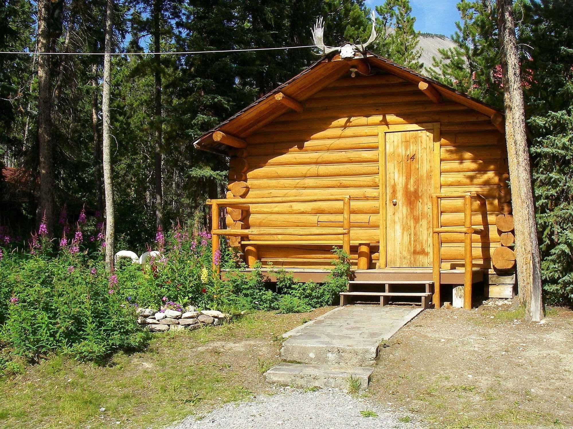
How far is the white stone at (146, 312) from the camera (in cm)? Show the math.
Edges: (136, 310), (156, 312)
Real size ≈ 29.2 cm
Apparent size = √((156 - 136)² + (312 - 310)²) = 20 px
Focal length ≈ 570 px
Depth = focal length × real size / apparent size = 570 × 29.2 / 20 = 832.2 cm
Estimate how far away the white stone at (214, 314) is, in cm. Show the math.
Edges: (201, 312), (225, 315)
Real size ≈ 36.7 cm
Apparent size = √((225 - 201)² + (315 - 312)²) = 24 px
Depth = focal length × real size / apparent size = 570 × 36.7 / 24 = 871.6 cm
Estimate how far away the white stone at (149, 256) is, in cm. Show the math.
Edges: (139, 262), (160, 252)
Real size ≈ 45.5 cm
Apparent size = √((160 - 139)² + (262 - 252)²) = 23 px
Depth = focal length × real size / apparent size = 570 × 45.5 / 23 = 1127.6 cm
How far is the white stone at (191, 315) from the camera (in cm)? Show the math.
Edges: (181, 315), (199, 314)
Real size ≈ 26.1 cm
Apparent size = √((199 - 181)² + (315 - 314)²) = 18 px
Depth = focal length × real size / apparent size = 570 × 26.1 / 18 = 826.5 cm
